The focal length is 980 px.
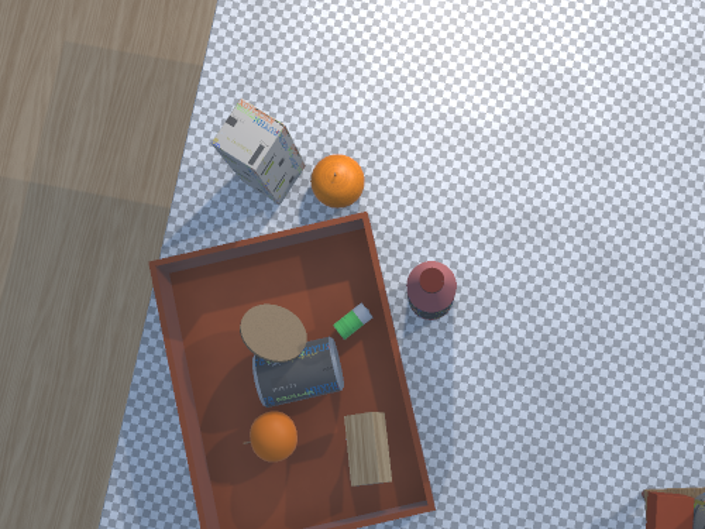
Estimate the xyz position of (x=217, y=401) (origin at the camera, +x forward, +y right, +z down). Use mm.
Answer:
(1359, -186, 189)

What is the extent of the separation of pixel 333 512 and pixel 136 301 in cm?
101.5

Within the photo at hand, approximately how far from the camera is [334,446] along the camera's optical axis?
4.394 feet

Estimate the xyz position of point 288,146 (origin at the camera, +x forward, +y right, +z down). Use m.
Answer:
(1.259, -0.082, -0.152)

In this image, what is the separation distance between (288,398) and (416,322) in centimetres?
20.8

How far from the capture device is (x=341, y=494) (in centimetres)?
133.0

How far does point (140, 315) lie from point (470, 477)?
1088 millimetres

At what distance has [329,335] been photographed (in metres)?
1.361

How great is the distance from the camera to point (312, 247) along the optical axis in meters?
1.380

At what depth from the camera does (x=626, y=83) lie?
4.540ft

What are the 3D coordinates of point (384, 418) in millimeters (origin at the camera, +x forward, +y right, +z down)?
(1290, 42, 203)

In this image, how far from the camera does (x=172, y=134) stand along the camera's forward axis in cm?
224.6

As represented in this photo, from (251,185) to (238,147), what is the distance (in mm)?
184

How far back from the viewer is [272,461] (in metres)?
1.306

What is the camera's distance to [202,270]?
4.550ft

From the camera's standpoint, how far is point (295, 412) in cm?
135.0
